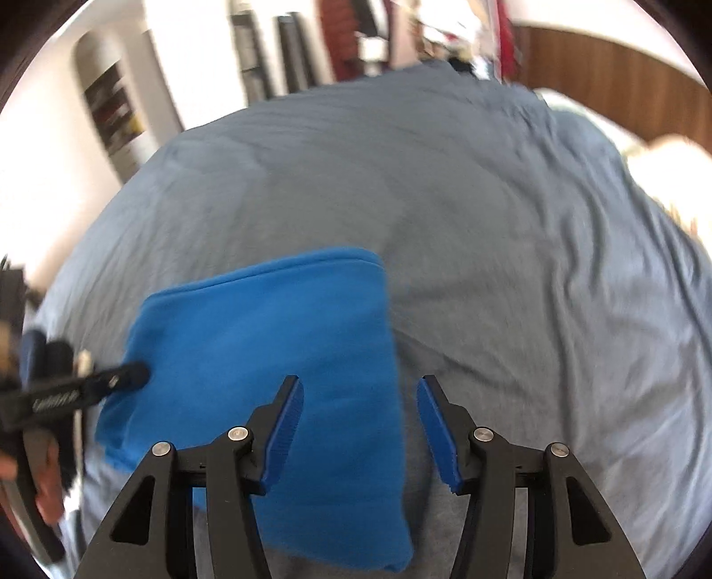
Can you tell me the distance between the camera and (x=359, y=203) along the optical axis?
1.032 ft

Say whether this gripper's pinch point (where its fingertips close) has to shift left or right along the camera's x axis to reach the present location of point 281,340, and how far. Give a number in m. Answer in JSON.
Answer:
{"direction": "left", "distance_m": 0.046}

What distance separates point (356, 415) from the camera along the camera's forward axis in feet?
0.423

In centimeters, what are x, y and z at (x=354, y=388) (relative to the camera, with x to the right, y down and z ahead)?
(-0.2, 4.1, 13.6)

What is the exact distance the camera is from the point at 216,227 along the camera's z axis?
334 millimetres

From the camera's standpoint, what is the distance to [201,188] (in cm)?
44.0

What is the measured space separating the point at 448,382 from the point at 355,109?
2.379 ft

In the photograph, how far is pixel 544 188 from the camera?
298mm

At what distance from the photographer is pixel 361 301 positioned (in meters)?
0.159

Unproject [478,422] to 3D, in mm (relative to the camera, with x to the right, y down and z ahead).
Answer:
(79, 76, 159)

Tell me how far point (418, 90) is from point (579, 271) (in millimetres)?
860

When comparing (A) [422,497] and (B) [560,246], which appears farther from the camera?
(B) [560,246]

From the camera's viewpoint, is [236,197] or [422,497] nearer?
[422,497]

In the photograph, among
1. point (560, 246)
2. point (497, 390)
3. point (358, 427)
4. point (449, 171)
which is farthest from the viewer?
point (449, 171)

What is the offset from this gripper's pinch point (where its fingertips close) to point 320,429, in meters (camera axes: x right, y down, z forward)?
(-0.020, 0.024, -0.003)

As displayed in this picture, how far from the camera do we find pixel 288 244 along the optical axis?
28.5 cm

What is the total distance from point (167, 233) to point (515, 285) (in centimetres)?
48.4

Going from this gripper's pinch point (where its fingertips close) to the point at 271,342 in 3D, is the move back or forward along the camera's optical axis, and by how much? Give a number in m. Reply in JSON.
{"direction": "forward", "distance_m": 0.024}

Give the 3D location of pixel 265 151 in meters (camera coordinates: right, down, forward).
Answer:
(-0.198, -0.330, 0.491)

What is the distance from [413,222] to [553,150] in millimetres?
392

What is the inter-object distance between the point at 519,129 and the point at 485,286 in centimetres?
49.8

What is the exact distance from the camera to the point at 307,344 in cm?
15.0

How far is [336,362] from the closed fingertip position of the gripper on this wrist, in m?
0.021

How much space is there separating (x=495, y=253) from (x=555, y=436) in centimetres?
17.7

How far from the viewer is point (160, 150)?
893 mm

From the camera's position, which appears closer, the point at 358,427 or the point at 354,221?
the point at 358,427

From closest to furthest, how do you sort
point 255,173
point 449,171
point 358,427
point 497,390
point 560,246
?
1. point 358,427
2. point 497,390
3. point 560,246
4. point 449,171
5. point 255,173
